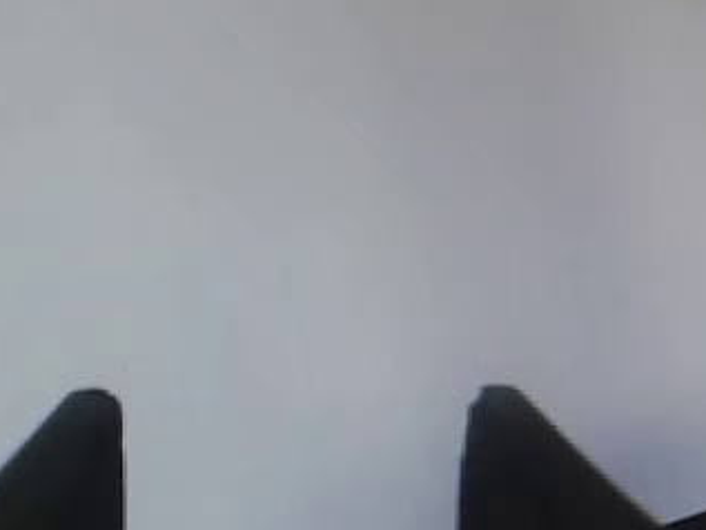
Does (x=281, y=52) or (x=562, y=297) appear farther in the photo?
(x=562, y=297)

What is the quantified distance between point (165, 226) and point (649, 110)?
149mm

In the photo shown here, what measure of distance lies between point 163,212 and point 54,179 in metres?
0.031

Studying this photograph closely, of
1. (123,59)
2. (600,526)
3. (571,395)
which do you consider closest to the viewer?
(600,526)

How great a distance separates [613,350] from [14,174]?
18.7 centimetres

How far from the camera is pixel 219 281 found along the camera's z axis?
0.306 meters

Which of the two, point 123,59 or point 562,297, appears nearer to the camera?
point 123,59

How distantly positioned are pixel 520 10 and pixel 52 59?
13.4cm

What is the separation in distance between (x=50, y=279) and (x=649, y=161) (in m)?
0.181

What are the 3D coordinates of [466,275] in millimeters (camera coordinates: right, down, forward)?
(33, 3, 328)

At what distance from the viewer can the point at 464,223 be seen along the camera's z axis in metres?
0.325

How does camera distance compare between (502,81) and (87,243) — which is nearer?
(87,243)

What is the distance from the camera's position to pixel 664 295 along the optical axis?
0.348 metres

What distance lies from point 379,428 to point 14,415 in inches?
4.12

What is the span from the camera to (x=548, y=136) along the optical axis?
0.327 m

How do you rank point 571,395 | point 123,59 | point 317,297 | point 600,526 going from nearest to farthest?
point 600,526 → point 123,59 → point 317,297 → point 571,395

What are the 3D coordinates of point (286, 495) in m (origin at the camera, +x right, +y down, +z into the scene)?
(-0.020, 0.066, 0.324)

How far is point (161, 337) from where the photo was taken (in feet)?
0.999

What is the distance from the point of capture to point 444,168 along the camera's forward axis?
1.049 ft

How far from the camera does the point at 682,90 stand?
1.106ft

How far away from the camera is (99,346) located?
0.300 m

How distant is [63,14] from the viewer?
0.281 m

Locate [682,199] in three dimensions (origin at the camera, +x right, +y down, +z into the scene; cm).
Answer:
(10.0, -2.1, 34.4)
